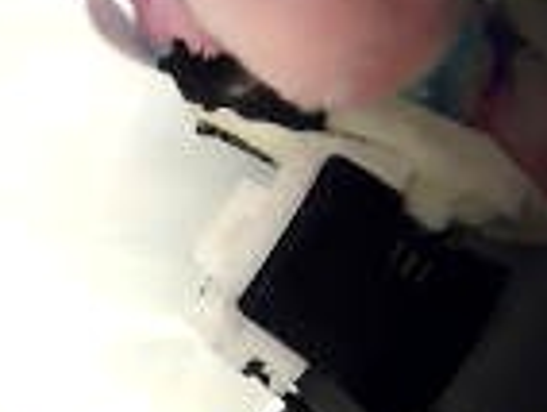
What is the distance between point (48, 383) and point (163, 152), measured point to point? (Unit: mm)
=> 130 mm
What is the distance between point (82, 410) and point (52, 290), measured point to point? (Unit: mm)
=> 74 mm
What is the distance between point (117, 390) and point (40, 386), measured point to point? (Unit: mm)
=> 44 mm
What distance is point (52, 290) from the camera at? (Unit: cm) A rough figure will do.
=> 9 cm
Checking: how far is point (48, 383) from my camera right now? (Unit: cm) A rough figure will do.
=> 10 cm
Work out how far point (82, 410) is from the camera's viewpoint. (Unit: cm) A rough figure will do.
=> 10 cm
